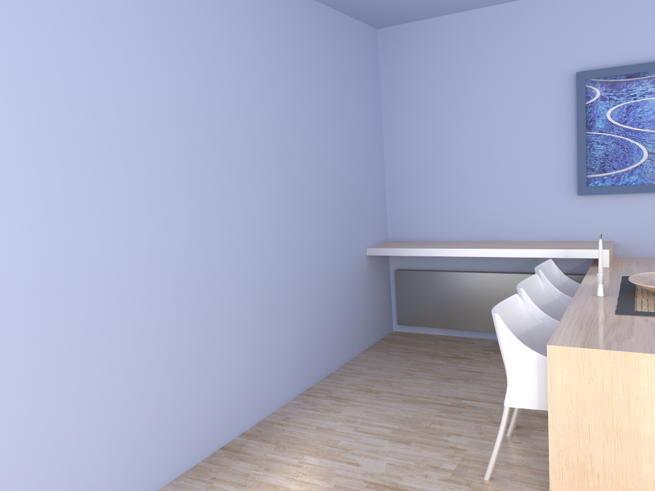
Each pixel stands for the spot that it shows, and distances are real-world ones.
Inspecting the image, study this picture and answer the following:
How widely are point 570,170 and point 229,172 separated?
2655 mm

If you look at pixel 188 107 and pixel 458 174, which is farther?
pixel 458 174

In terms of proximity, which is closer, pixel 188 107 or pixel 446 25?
pixel 188 107

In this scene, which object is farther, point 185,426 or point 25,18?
point 185,426

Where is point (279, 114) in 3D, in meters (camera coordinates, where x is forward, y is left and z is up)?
(3.64, 0.31, 0.84)

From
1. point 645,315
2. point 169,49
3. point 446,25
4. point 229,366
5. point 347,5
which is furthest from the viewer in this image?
point 446,25

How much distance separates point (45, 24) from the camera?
2.23 metres

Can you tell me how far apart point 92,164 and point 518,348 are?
6.64ft

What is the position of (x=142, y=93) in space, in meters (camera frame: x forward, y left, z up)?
(2.66, 0.87, 0.72)

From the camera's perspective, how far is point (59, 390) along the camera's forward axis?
2290mm

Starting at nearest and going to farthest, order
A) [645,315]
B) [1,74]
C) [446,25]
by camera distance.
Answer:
[1,74], [645,315], [446,25]

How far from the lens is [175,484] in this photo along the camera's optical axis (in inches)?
110

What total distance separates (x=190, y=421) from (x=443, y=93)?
327 cm

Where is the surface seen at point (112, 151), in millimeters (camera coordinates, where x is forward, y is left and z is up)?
(2515, 952, 415)

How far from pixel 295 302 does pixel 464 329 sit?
175 cm

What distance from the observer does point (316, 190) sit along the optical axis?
13.3 feet

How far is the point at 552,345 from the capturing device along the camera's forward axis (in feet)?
7.54

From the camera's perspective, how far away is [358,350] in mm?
4629

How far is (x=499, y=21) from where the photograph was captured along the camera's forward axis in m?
4.43

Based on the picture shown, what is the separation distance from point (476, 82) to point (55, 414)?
3815 millimetres

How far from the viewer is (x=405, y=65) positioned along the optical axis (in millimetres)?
4851

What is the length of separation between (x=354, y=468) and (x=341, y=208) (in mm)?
2075

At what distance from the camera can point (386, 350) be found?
470 centimetres
